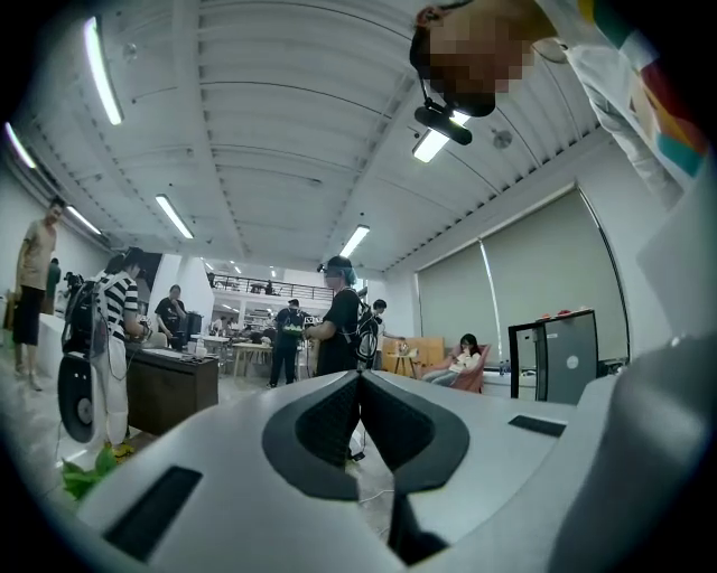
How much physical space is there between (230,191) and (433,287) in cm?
410.9

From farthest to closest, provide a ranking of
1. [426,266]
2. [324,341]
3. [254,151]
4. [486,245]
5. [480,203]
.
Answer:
[426,266] → [486,245] → [480,203] → [254,151] → [324,341]

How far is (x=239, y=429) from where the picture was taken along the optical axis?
0.051 metres

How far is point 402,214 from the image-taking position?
258.9cm

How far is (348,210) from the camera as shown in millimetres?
2451

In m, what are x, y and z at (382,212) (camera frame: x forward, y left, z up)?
(2.555, -0.408, 1.224)

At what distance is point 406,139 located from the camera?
54.48 inches

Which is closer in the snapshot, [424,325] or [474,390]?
[474,390]

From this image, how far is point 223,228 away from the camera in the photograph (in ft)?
8.970

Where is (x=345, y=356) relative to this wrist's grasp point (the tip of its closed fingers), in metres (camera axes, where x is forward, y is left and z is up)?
(0.961, 0.083, -0.395)

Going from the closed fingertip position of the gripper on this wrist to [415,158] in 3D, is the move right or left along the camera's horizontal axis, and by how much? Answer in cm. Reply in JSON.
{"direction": "right", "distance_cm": 65.5}

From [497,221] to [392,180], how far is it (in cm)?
171.6

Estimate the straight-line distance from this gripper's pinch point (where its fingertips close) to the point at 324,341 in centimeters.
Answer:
107.4

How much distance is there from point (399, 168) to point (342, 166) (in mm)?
683

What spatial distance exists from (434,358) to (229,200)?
4.428 metres

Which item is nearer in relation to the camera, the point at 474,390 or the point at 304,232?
the point at 474,390

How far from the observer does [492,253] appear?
92.88 inches

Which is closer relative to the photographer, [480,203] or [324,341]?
[324,341]

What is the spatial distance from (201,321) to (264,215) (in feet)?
12.917

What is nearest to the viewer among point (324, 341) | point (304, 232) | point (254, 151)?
point (324, 341)

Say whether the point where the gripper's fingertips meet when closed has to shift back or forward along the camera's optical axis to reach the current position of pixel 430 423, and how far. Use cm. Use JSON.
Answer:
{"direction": "back", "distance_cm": 5.5}

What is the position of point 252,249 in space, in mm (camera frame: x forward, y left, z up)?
(3588, 2463, 936)

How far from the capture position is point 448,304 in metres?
3.155

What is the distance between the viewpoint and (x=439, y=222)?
2734 mm

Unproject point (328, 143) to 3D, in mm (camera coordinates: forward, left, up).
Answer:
(1463, 298, 1539)

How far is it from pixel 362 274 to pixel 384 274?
0.719 metres

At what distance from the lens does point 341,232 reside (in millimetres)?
3039
